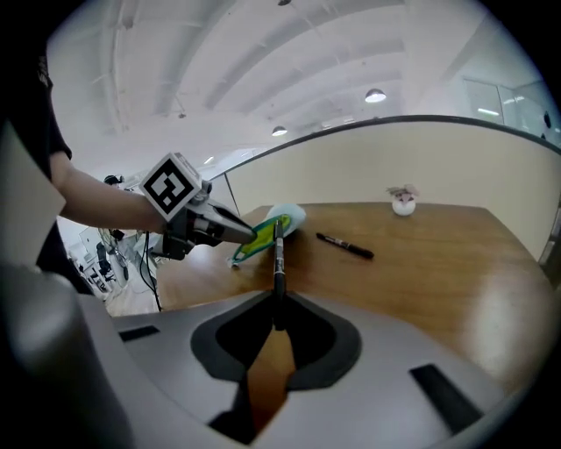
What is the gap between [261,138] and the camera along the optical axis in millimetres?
4737

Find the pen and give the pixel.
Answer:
(278, 258)

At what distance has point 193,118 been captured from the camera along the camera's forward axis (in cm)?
290.7

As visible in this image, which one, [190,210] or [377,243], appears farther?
[377,243]

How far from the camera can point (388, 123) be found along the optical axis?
0.273 m

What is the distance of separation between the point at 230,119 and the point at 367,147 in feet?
16.860

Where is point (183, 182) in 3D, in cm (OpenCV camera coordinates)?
(-12.0, -5.0, 13.6)

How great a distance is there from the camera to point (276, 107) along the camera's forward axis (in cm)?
394.3

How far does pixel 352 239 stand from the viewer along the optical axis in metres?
0.265

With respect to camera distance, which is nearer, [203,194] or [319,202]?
[203,194]

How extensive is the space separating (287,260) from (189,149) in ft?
16.711

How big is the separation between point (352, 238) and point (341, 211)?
0.165 m

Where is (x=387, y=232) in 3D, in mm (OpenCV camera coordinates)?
(236, 19, 246)

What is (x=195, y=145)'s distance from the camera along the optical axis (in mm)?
3519

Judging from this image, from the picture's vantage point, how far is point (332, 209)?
446 mm

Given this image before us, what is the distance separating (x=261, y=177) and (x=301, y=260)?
21.68 inches

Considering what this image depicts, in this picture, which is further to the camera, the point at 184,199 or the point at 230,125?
the point at 230,125

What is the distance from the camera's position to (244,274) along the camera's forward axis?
9.94 inches
